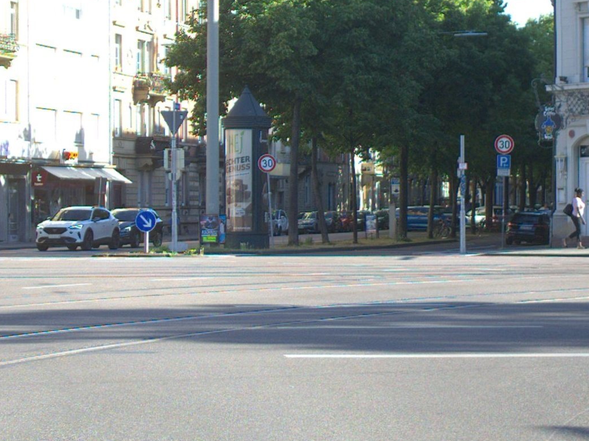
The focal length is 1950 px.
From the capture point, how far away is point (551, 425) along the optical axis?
492 inches

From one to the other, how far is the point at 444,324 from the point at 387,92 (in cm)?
4890

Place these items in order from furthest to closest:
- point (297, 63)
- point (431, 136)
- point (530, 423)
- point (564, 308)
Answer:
point (431, 136) → point (297, 63) → point (564, 308) → point (530, 423)

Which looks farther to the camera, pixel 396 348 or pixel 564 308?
pixel 564 308

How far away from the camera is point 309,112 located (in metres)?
74.7

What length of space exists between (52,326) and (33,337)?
133cm

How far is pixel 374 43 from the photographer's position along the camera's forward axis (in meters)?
69.0

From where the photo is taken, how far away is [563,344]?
61.2 feet

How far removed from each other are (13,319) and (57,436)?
387 inches

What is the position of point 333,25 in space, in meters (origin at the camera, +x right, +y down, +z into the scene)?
(1.35, -6.69, 67.58)

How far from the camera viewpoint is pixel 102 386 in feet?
46.9

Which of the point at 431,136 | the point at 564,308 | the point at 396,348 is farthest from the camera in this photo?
the point at 431,136

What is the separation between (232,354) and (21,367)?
224 centimetres

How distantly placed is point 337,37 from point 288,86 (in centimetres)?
244

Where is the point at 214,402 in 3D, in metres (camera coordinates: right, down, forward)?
(-0.55, 1.24, 13.38)

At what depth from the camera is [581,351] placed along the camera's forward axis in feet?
58.8

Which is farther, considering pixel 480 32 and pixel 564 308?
pixel 480 32

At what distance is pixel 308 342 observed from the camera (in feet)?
60.7

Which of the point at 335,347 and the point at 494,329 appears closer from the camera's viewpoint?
the point at 335,347

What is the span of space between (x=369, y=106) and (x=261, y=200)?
10.6 meters

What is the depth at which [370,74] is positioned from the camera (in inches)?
2699

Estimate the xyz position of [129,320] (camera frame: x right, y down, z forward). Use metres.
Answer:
(-1.79, 1.08, 21.11)

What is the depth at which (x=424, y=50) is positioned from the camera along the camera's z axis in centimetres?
6995
